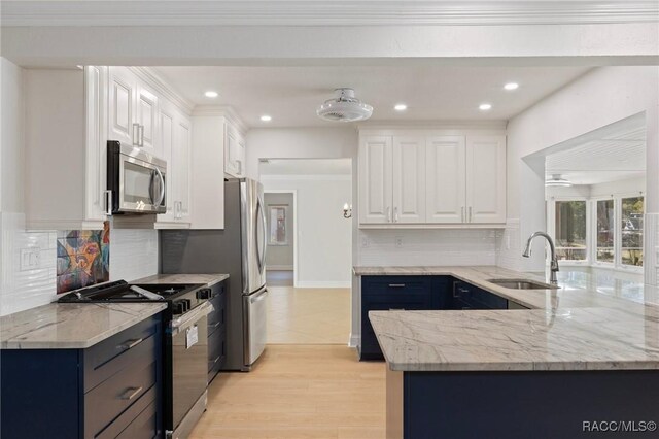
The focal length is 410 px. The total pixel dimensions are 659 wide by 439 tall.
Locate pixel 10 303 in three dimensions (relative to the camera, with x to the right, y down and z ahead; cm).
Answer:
(-161, 42, 206)

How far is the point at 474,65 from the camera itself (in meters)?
2.01

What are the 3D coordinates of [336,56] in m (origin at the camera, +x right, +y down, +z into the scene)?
(0.03, -0.77, 1.93)

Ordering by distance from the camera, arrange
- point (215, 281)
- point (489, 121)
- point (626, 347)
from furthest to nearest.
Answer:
point (489, 121) → point (215, 281) → point (626, 347)

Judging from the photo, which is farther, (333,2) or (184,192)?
(184,192)

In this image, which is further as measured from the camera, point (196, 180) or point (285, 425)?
point (196, 180)

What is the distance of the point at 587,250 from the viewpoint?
8.60 m

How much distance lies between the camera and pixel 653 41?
1.86 m

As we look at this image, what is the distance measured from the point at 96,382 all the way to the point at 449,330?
150cm

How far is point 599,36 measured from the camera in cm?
188

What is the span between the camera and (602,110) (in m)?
2.58

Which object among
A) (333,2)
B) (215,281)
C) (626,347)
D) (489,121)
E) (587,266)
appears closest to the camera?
(626,347)

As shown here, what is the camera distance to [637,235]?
7.36 m

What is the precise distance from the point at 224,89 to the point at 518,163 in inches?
109

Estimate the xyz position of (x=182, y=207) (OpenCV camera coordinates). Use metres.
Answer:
(-1.23, -0.10, 3.41)

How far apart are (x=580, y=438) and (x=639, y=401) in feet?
0.77

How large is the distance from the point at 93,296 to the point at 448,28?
2.47 metres

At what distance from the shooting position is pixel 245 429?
266 cm

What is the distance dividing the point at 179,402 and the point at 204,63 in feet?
6.41

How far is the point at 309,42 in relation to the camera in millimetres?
1931

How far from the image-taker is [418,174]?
4.23 meters

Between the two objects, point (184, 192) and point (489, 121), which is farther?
point (489, 121)

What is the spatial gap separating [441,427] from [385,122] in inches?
131
